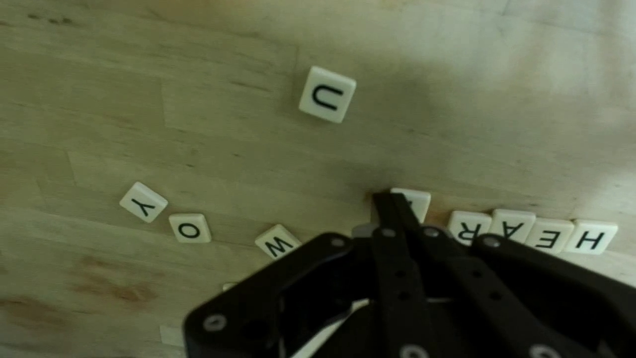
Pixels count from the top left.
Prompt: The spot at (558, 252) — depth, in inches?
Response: 7.2in

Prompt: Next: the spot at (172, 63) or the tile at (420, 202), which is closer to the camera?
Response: the spot at (172, 63)

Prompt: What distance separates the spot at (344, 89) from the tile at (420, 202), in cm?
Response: 6.7cm

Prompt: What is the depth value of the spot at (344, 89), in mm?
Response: 142mm

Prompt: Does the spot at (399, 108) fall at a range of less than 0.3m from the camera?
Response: yes

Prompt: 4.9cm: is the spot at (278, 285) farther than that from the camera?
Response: yes

